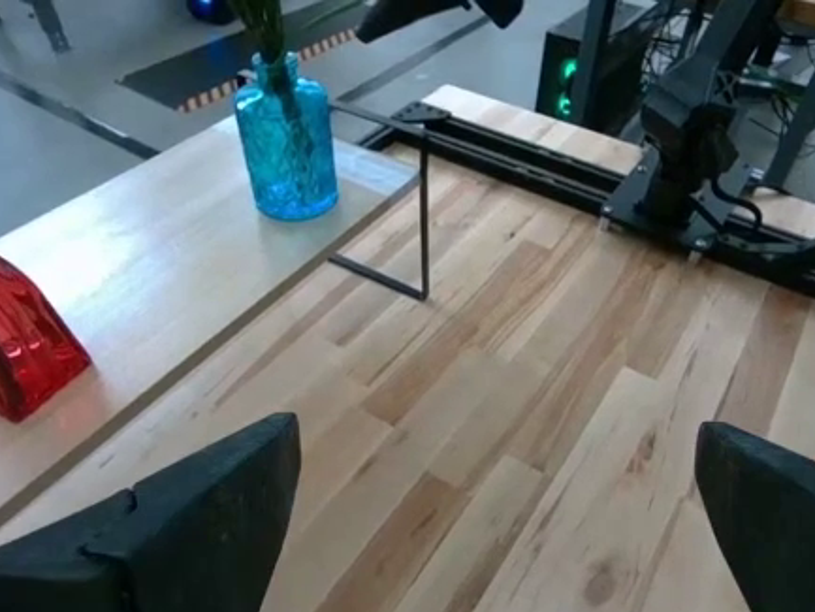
Q1. If this photo were mirrored left-to-right, would the red vase at 2,345 appear on the right or left of the blue vase at 283,112?
A1. Right

Q2. Which way should the camera pan to bring the blue vase at 283,112 to the middle of the frame: right or left?
A2. Left

Q3. With the camera turning rightward, would whatever is at the centre of the current view leave the shot earlier or later than the red vase at 2,345?
A3. Later

